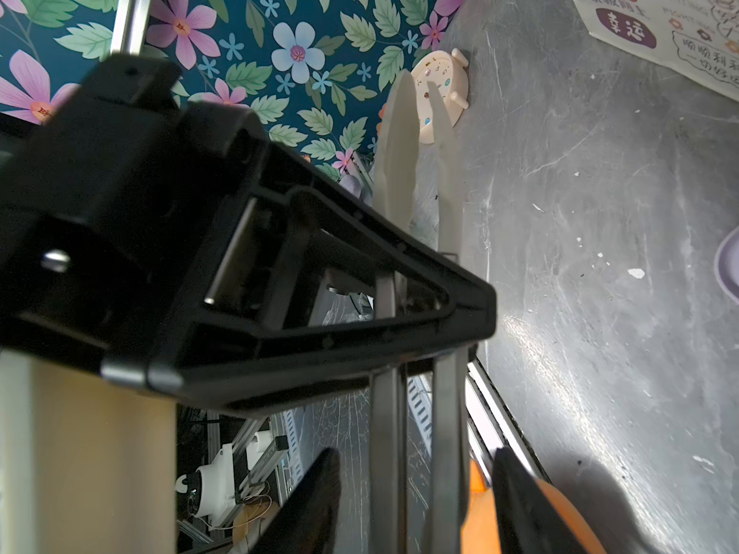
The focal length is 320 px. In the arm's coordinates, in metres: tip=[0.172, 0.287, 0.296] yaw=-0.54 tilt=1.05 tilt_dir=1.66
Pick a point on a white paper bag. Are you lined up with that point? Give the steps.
White paper bag: pixel (709, 49)
Spot straight below the gripper: (409, 463)
Offset right in the picture ≈ 0.103 m
Offset up in the picture ≈ 0.250 m
Picture right, in the arm's axes = (cos(yaw), sin(yaw)) = (cos(-0.54), sin(-0.54)) = (0.858, -0.514)
Picture up, in the arm's axes = (-sin(yaw), cos(yaw)) = (0.514, 0.858)
Move = offset right × picture right + offset up × picture up = 0.103 × (0.858, -0.514) + 0.250 × (0.514, 0.858) = (0.217, 0.162) m
New position = tip + move = (0.172, 0.287) + (0.217, 0.162) = (0.389, 0.449) m
Length of the move = √(0.217² + 0.162²) = 0.271 m
Lined up (within 0.02 m)? 0.271 ≥ 0.02, so no
